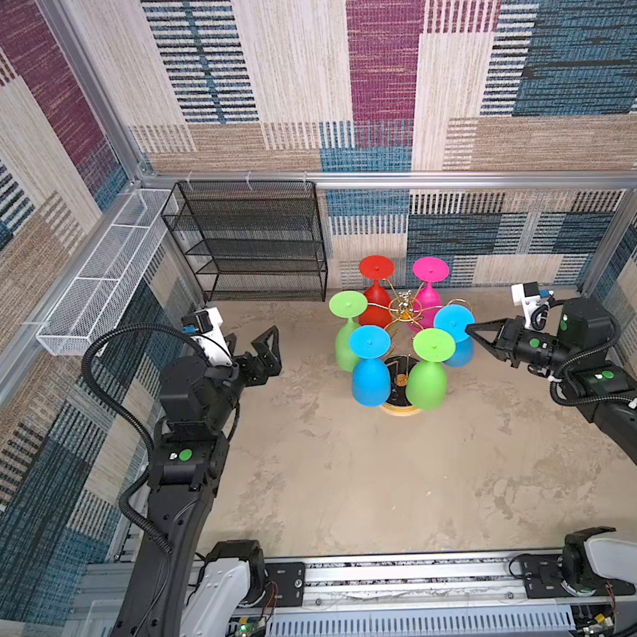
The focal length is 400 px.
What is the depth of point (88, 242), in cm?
78.3
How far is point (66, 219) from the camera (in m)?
0.742
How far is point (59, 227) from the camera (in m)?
0.724
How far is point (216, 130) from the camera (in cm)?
87.5
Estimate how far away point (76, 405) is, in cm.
75.5
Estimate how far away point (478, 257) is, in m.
1.184
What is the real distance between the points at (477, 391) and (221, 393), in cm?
64.3
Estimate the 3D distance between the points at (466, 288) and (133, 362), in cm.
93.9
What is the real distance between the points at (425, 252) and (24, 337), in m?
0.903
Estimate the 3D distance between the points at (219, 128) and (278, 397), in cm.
62.7
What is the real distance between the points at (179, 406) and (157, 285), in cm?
67.1
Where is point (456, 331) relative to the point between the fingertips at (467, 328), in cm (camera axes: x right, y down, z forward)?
-2.1, 0.5, -0.3
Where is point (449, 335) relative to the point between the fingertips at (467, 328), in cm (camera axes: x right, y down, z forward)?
-3.7, 1.3, -1.8
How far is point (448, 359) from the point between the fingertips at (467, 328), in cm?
8.3
